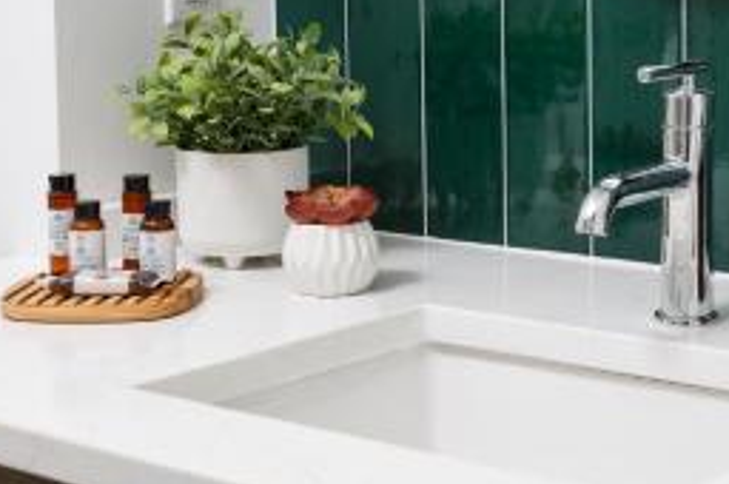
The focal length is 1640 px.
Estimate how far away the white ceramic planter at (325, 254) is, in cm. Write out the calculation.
Opposite edges: (281, 259), (381, 259)
Physical size ≈ 9.0 cm
Size in the image = 381 - 281 = 100 px
Depth = focal length * physical size / size in the image = 1640 * 9.0 / 100 = 147.6 cm
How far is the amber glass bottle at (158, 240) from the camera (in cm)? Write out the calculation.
Opposite edges: (158, 197), (158, 281)
Physical size ≈ 7.6 cm
Size in the image = 281 - 197 = 84 px
Depth = focal length * physical size / size in the image = 1640 * 7.6 / 84 = 148.4 cm
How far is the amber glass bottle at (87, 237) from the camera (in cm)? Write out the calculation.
Opposite edges: (84, 199), (88, 273)
Physical size ≈ 6.8 cm
Size in the image = sqrt((88 - 84)^2 + (273 - 199)^2) = 74 px
Depth = focal length * physical size / size in the image = 1640 * 6.8 / 74 = 150.7 cm
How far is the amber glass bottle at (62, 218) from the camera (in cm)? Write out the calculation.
Opposite edges: (62, 172), (62, 276)
Physical size ≈ 9.7 cm
Size in the image = 276 - 172 = 104 px
Depth = focal length * physical size / size in the image = 1640 * 9.7 / 104 = 153.0 cm
